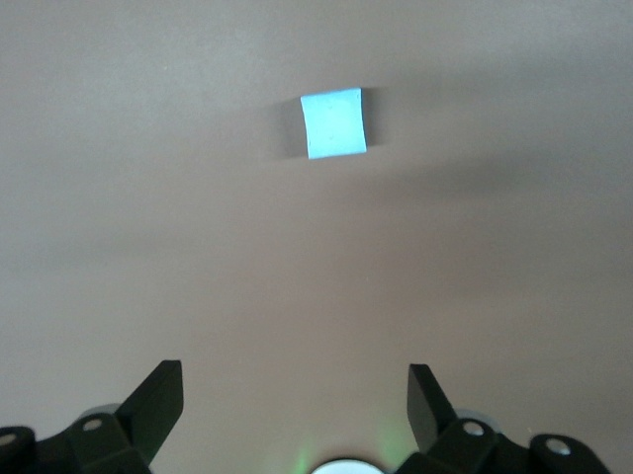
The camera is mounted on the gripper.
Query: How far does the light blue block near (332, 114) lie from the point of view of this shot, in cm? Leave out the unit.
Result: 37.7
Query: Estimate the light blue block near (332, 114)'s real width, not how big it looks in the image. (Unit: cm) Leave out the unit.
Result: 5.6
